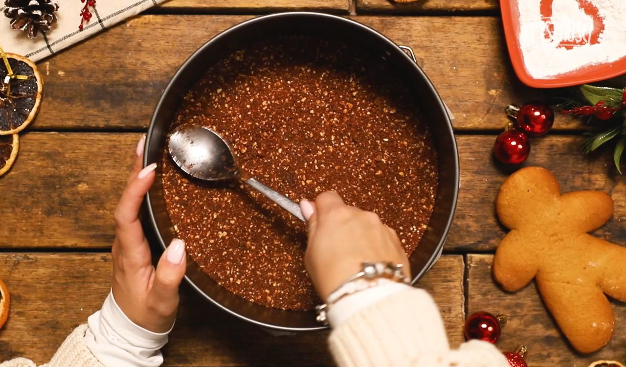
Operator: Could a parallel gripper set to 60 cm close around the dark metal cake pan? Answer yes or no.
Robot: yes
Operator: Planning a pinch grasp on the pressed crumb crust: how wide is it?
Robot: 22.4 cm
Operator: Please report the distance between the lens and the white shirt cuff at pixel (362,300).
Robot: 52.4 cm
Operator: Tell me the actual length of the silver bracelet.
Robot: 6.4 cm
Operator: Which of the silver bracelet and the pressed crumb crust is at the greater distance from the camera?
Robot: the pressed crumb crust
